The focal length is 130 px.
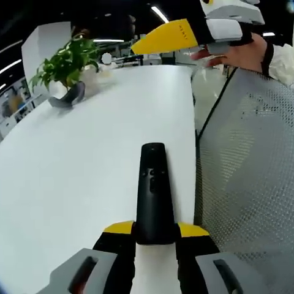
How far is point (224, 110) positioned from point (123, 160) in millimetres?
183

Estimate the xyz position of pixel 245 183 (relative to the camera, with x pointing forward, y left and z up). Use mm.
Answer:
(106, -106, -37)

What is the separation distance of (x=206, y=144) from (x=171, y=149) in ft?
0.201

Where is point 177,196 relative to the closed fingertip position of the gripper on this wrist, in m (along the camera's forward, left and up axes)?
(0.031, -0.030, -0.001)

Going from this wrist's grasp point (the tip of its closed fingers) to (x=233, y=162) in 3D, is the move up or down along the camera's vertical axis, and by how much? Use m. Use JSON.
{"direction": "up", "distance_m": 0.043}

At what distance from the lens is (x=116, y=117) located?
320 millimetres

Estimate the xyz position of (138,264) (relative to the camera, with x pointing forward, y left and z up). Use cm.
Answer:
(9.3, 1.2, -12.1)

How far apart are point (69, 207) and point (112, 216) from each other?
0.236ft

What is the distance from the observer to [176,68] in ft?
3.046

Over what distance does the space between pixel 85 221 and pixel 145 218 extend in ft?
0.286

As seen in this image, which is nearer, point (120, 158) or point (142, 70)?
point (120, 158)

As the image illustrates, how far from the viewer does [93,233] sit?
12.2 centimetres

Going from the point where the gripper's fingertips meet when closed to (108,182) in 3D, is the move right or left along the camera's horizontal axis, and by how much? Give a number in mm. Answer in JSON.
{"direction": "left", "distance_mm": 64}

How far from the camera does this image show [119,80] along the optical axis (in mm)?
680

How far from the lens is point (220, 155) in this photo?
0.163 metres

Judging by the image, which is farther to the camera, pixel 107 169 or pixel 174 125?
pixel 174 125

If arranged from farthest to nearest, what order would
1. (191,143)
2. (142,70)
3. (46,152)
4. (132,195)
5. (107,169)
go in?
(142,70), (46,152), (191,143), (107,169), (132,195)

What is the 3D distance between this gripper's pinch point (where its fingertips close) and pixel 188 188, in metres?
0.061

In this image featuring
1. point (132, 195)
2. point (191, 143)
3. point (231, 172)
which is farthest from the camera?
point (191, 143)

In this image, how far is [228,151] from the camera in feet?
0.485

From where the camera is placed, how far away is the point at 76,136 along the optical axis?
0.280 meters

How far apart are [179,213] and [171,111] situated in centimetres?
25.2

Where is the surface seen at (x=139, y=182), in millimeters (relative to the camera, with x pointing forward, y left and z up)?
(148, 9, -41)

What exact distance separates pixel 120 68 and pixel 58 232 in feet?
4.752

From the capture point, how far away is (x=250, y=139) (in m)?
0.115

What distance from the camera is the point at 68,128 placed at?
31.8cm
